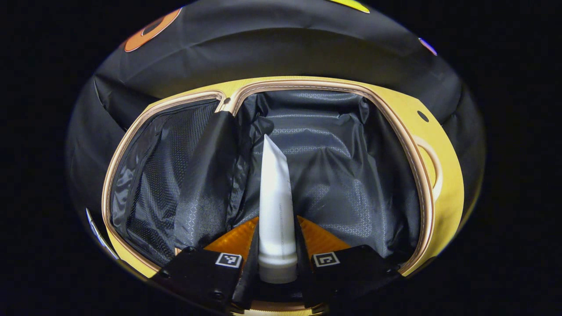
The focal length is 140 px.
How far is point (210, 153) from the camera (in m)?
0.118
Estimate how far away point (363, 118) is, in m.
0.184
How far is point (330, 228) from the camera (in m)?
0.133
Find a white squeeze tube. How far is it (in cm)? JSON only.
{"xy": [274, 206], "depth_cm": 12.0}
